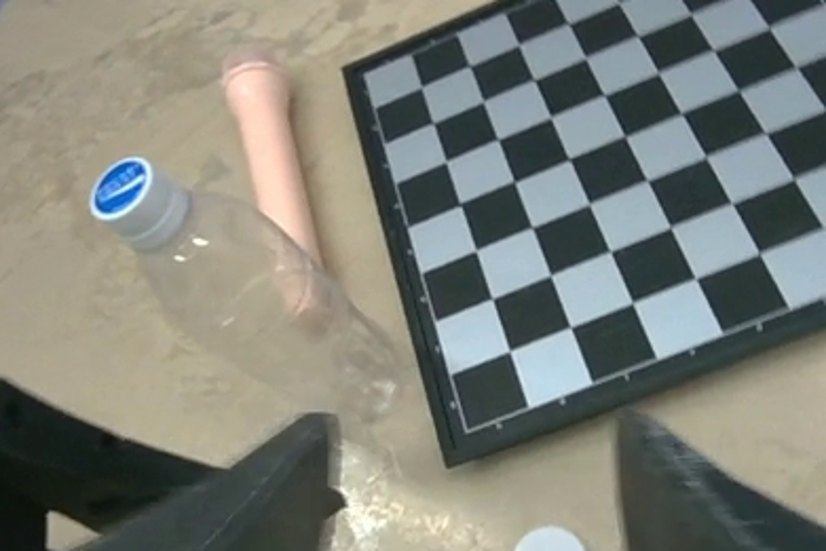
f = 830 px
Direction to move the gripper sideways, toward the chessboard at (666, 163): right.
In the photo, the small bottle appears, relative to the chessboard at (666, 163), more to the left.
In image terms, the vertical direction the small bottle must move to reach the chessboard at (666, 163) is up.
